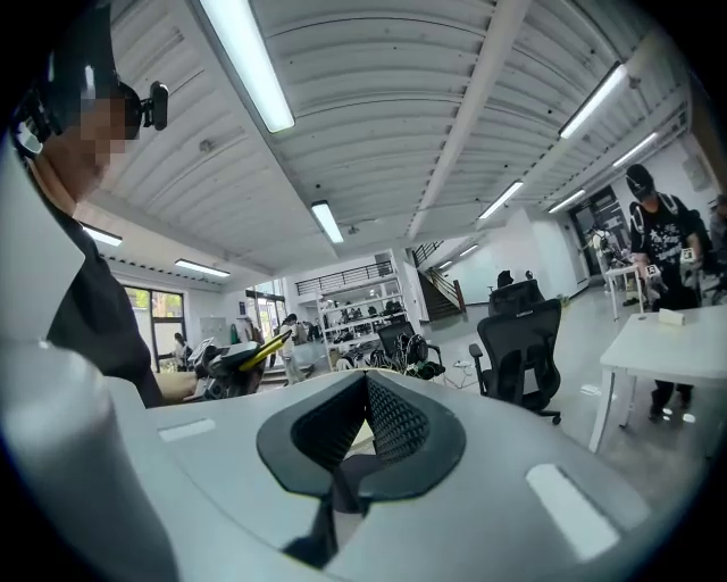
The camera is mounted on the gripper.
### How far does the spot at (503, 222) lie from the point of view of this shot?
4.0 meters from the camera.

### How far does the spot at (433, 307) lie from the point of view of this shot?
6.4 meters from the camera.

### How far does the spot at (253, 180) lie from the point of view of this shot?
1.5 meters from the camera.

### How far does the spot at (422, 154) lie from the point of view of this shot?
1.8 meters from the camera.

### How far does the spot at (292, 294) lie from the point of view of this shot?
5.4 meters from the camera.

